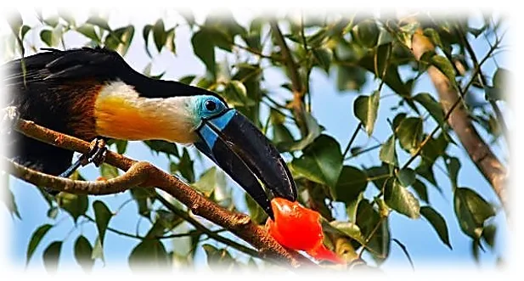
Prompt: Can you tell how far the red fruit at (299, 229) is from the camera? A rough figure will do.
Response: 1.3 meters

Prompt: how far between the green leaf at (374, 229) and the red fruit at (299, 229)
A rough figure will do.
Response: 0.3 meters

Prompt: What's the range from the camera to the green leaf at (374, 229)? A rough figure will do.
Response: 1.6 meters

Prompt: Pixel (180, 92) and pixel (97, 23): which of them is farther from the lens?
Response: Pixel (97, 23)

